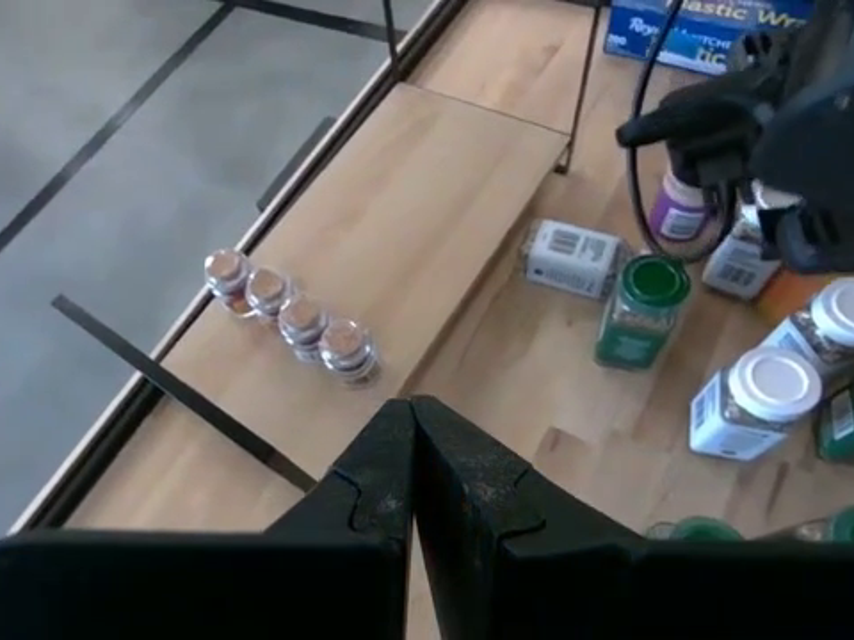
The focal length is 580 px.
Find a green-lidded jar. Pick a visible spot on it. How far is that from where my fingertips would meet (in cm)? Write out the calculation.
Where the fingertips would meet: at (404, 425), depth: about 11.0 cm
Green-lidded jar: at (653, 285), depth: about 39.2 cm
Ahead = object depth - fingertip depth = 39.2 - 11.0 = 28.2 cm
Right of the fingertips: about 19.7 cm
Down from the fingertips: about -4.6 cm
Distance = sqrt(ahead^2 + right^2 + down^2) = sqrt(28.2^2 + 19.7^2 + (-4.6)^2) = 34.7 cm
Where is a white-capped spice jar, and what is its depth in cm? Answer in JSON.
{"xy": [851, 320], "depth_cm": 35.3}
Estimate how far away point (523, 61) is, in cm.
67.5
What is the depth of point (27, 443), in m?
1.57
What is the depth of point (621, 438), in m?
0.45
